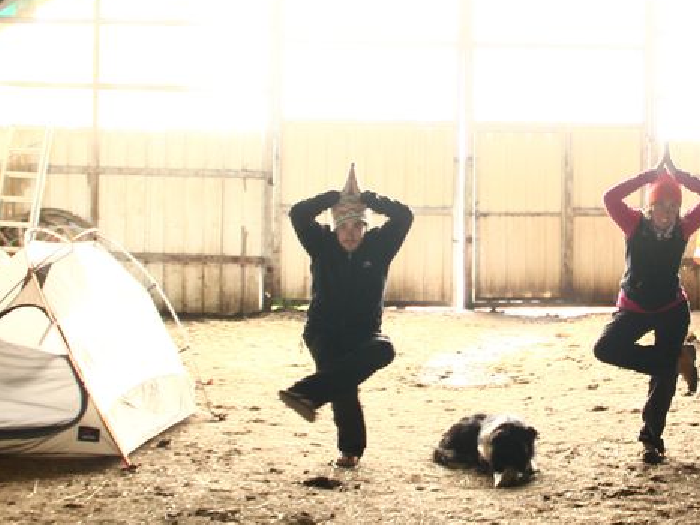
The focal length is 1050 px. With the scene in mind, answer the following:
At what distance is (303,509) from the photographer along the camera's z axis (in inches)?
192

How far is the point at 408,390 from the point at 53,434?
2.74 meters

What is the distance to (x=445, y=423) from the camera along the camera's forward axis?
6.59m

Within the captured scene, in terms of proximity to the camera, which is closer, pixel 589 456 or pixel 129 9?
pixel 589 456

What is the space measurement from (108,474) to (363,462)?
4.25 feet

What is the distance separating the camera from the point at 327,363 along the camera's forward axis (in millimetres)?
5439

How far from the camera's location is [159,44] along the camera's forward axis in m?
12.0

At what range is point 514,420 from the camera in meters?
5.37

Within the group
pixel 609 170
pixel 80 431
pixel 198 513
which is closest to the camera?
pixel 198 513

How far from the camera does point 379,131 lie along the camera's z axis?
11.9 m

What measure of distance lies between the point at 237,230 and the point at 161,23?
248 centimetres

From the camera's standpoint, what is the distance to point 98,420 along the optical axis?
5723mm

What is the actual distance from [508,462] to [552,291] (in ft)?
23.0

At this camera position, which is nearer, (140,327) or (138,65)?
(140,327)

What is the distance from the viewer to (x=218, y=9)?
470 inches

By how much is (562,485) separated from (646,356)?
892mm

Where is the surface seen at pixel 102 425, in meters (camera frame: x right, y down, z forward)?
(-1.28, 0.85, 5.72)

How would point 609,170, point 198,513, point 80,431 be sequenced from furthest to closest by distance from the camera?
1. point 609,170
2. point 80,431
3. point 198,513

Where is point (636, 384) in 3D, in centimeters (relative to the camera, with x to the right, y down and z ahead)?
(212, 91, 767)

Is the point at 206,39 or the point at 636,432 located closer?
the point at 636,432

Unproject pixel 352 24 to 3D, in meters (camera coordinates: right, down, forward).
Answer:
(0.04, -2.71, 11.85)

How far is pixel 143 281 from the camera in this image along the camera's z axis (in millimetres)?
11849

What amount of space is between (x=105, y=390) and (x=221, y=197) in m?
6.25
